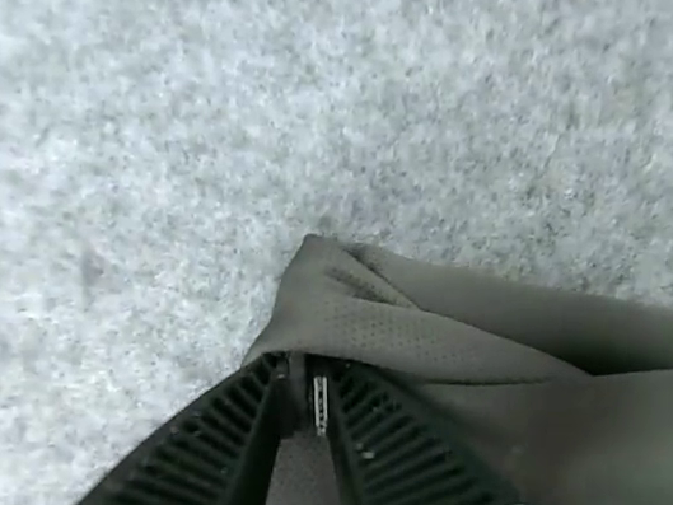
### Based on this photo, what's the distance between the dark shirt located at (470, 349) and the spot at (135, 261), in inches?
That's roughly 3.4 in.

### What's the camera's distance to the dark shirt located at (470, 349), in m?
It's about 0.124 m away.

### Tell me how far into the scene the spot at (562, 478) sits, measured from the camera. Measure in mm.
The spot at (562, 478) sits about 131 mm away.

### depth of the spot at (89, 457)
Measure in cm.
15.3 cm.

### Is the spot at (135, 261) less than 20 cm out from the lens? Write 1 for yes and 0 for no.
1

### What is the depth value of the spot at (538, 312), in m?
Close to 0.128 m.

